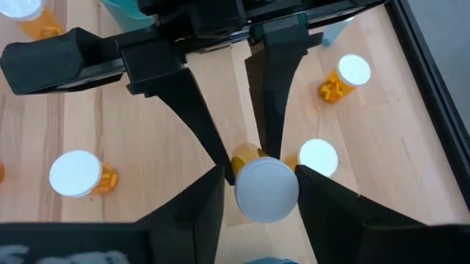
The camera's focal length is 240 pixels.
how much to move the arm left or right and up or down so it lines up with the blue bin located at x=131, y=19
Use cm. Use signs: + is right and down.
[-14.4, -8.5]
Please find the distance between the white cap located at x=266, y=183 and the gripper's fingertips. Use cm.
1.3
What is the depth gap between the gripper fingertips and the blue bin located at x=131, y=19, along the approach direction only? Use cm.
23.5
